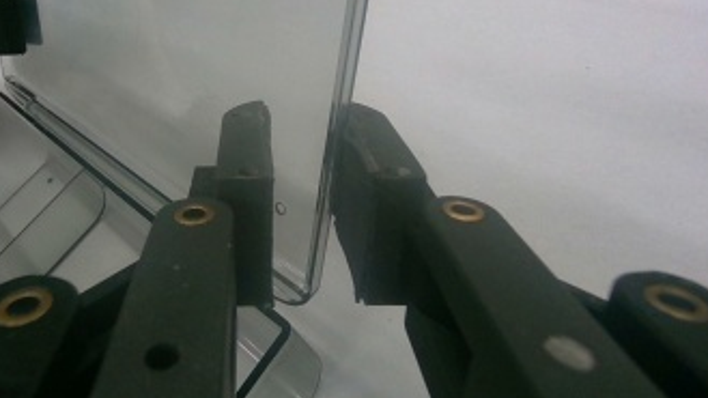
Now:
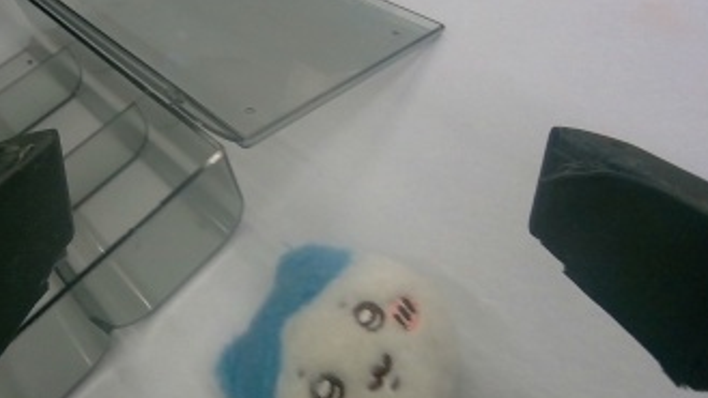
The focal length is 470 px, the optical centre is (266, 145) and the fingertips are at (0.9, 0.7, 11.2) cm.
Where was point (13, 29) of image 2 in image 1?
[30, 147]
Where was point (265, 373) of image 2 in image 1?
out of view
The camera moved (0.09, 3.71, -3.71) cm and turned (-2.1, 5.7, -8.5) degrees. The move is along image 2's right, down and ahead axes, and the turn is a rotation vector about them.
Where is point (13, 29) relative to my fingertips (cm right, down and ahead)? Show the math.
Same point in image 1: (30, 147)
Lens distortion: small
Without the rotation = (30, 147) rotated by (2.1, -5.7, 8.5) degrees = (-28, 89)
Parallax in y = 89 - 29 = 60 px
Pixels from centre = 89 - 145 = -56 px
Depth = (focal length * move down - pixels from centre * move ahead) / parallax = (470 * 3.71 - (-56) * (-3.71)) / 60 = (1743.7 - 207.76) / 60 = 1535.94 / 60 = 25.6 cm
Right of the camera = (x - centre x) * depth / focal length = (13 - 266) * 25.6 / 470 = -13.8 cm
Down from the camera = (y - centre y) * depth / focal length = (29 - 145) * 25.6 / 470 = -6.3 cm
From the fingertips = (right, down, depth) - fingertips = (-13.8, -6.3, 25.6) - (0.9, 0.7, 11.2) = (-14.7, -7.0, 14.4) cm
Is that point where the fingertips would close? no
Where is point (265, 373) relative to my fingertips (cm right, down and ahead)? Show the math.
Same point in image 1: out of view, so can't triangulate
Depth by eye ~ 11.8 cm
Right of the camera = (x - centre x) * depth / focal length = (265 - 266) * 11.8 / 470 = 0.0 cm
Down from the camera = (y - centre y) * depth / focal length = (373 - 145) * 11.8 / 470 = 5.7 cm
From the fingertips = (right, down, depth) - fingertips = (0.0, 5.7, 11.8) - (0.9, 0.7, 11.2) = (-0.9, 5.0, 0.6) cm
Is that point where the fingertips would close? no
